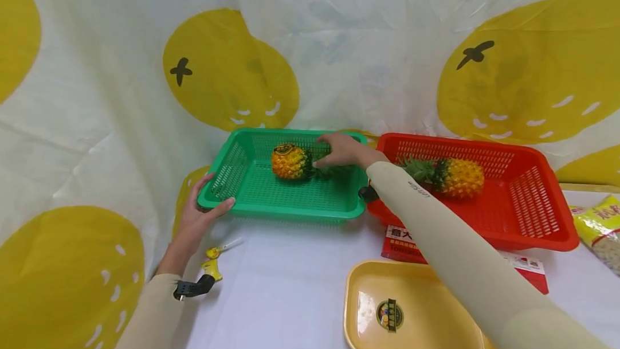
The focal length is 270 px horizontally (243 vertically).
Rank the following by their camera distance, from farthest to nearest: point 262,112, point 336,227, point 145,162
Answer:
point 262,112 → point 336,227 → point 145,162

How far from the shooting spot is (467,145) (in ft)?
1.997

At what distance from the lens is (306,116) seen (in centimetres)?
64.8

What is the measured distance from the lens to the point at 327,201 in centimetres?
64.9

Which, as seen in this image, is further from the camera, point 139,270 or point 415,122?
point 415,122

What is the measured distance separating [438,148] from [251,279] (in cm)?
51.3

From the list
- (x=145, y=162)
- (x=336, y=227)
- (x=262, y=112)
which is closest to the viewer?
(x=145, y=162)

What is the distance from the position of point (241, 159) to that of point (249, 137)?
6.7 cm

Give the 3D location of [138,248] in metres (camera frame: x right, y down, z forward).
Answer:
(-0.334, 0.160, 0.533)

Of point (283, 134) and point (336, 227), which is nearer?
point (336, 227)

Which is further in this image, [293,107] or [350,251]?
[293,107]

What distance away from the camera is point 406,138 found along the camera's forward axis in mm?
636

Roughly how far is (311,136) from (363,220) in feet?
0.861

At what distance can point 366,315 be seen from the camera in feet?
1.546

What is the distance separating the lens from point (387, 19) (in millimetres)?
439

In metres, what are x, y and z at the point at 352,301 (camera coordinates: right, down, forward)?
(0.077, 0.252, 0.488)

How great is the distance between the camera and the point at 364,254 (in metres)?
0.543

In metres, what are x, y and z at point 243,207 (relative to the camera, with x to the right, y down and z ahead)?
(-0.158, 0.088, 0.649)

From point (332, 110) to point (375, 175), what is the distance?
0.262m

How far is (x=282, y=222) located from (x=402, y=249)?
266mm

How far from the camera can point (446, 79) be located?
509 mm

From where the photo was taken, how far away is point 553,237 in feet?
1.507

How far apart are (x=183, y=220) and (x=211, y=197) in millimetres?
89
